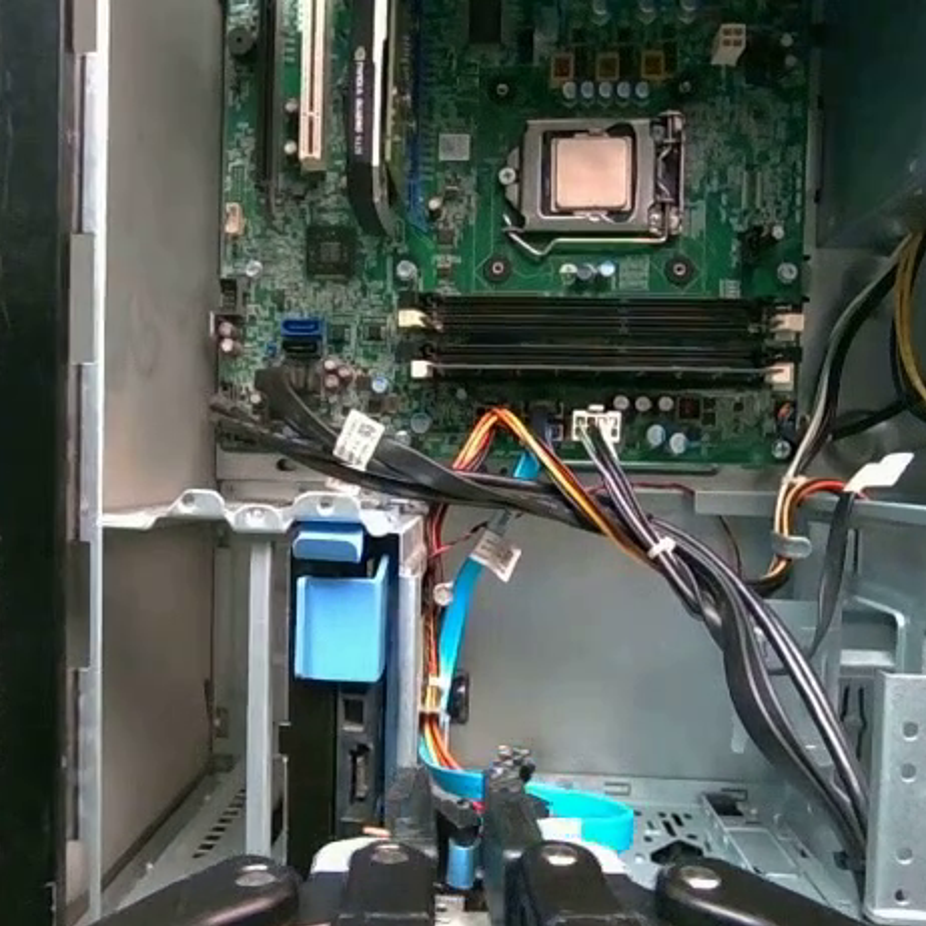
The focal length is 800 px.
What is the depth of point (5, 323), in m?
0.189
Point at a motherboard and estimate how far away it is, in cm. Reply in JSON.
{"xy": [522, 205], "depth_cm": 32.7}
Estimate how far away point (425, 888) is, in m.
0.101
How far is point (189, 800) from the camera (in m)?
0.307
